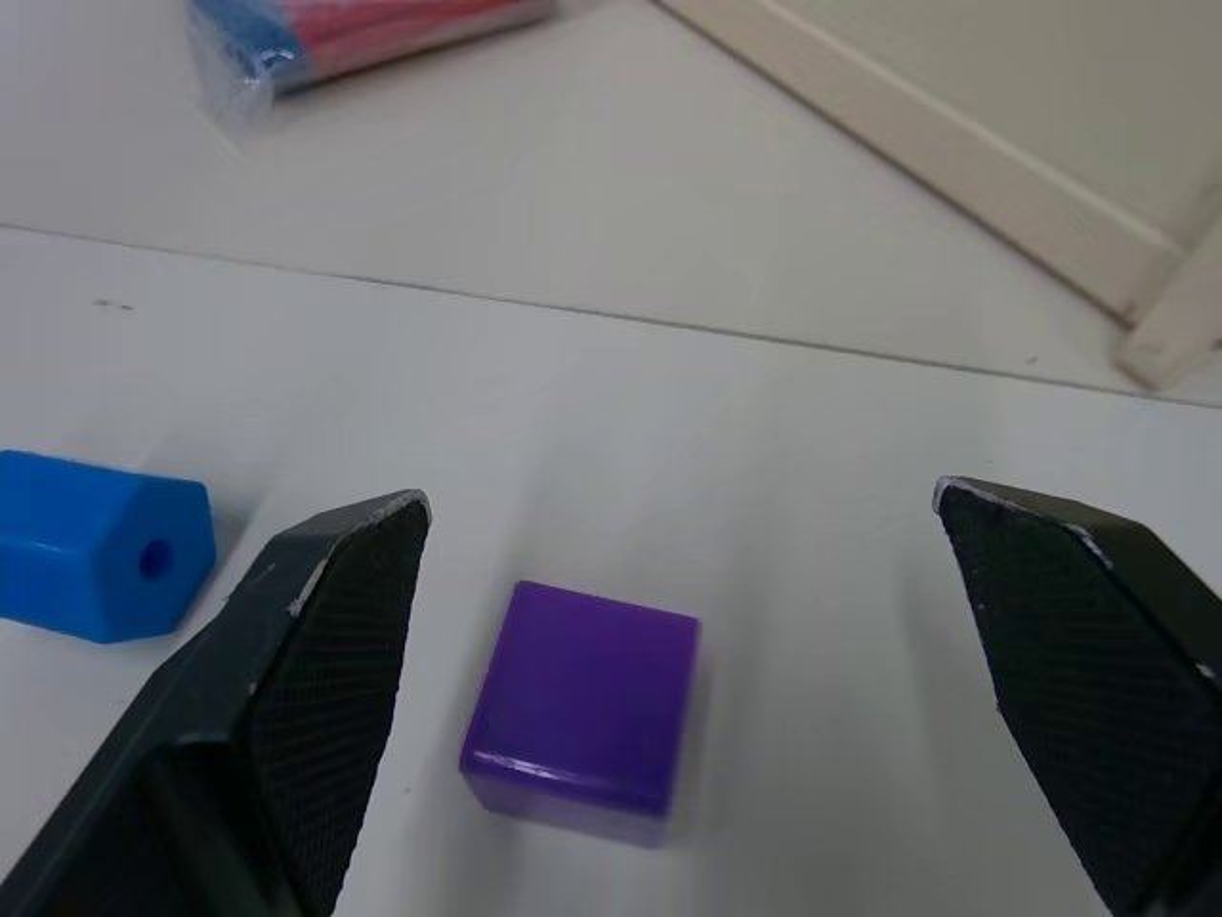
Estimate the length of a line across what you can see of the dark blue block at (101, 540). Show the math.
Actual span ≈ 2.6 cm
Opposite edges: (85, 637), (113, 471)
Span in pixels = √((113 − 85)² + (637 − 471)²) = 168 px
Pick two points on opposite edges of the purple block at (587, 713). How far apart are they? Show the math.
Actual span ≈ 2.7 cm
Opposite edges: (482, 691), (680, 734)
Span in pixels = √((680 − 482)² + (734 − 691)²) = 203 px
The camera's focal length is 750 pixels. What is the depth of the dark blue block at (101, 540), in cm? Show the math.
Depth = focal length × actual span / span in pixels = 750 × 2.6 / 168 = 11.6 cm
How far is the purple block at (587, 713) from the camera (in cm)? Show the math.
Depth = focal length × actual span / span in pixels = 750 × 2.7 / 203 = 10.0 cm
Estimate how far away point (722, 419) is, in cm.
16.4
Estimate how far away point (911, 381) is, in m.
0.171
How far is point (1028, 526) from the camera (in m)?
0.081
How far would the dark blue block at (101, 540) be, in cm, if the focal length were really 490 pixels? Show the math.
Depth = focal length × actual span / span in pixels = 490 × 2.6 / 168 = 7.6 cm
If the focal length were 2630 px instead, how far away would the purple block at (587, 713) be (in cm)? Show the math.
Depth = focal length × actual span / span in pixels = 2630 × 2.7 / 203 = 35.0 cm
